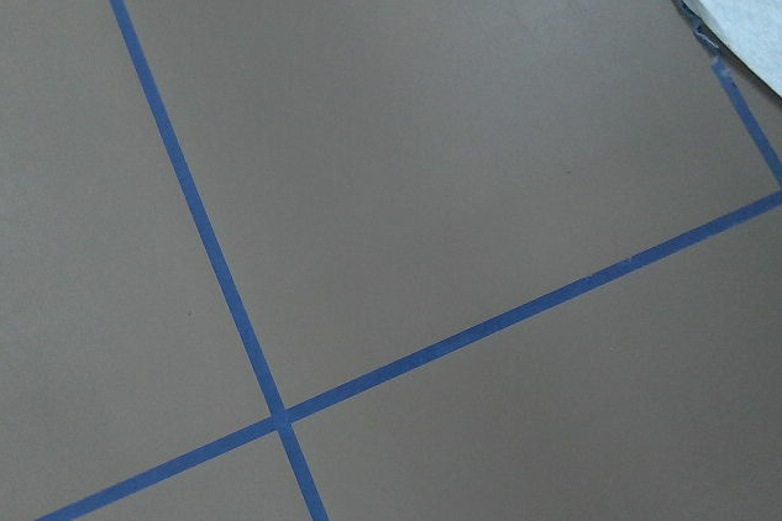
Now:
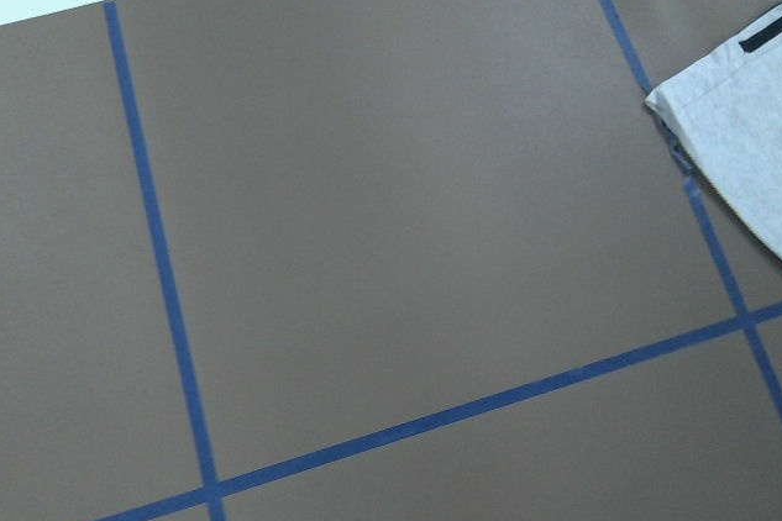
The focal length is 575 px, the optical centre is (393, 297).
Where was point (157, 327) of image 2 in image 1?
[204, 269]
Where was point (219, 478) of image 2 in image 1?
[286, 405]
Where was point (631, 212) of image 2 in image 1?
[663, 99]
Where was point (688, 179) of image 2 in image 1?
[716, 59]
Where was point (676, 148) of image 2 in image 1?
[700, 29]
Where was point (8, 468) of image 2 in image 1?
[79, 420]
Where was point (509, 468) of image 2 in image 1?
[569, 364]
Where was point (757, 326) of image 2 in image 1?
out of view
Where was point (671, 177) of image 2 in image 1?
[698, 58]
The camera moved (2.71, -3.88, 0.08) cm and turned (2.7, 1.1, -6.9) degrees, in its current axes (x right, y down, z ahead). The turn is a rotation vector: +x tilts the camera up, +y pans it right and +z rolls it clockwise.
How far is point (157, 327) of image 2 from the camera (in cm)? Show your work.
In image 1: (204, 269)
Lens distortion: small
With the camera's turn undone = (204, 269) rotated by (-2.7, -1.1, 6.9) degrees = (195, 273)
Shift in y = 273 - 327 = -54 px
Pixels from centre = 273 - 297 = -24 px
Depth = (focal length * move down - pixels from centre * move ahead) / shift = (575 * (-3.88) - (-24) * 0.08) / (-54) = (-2231 - (-1.92)) / (-54) = -2229.08 / (-54) = 41.3 cm
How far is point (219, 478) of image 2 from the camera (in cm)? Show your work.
In image 1: (286, 405)
Lens distortion: small
With the camera's turn undone = (286, 405) rotated by (-2.7, -1.1, 6.9) degrees = (259, 419)
Shift in y = 419 - 478 = -59 px
Pixels from centre = 419 - 297 = 122 px
Depth = (focal length * move down - pixels from centre * move ahead) / shift = (575 * (-3.88) - 122 * 0.08) / (-59) = (-2231 - 9.76) / (-59) = -2240.76 / (-59) = 38.0 cm
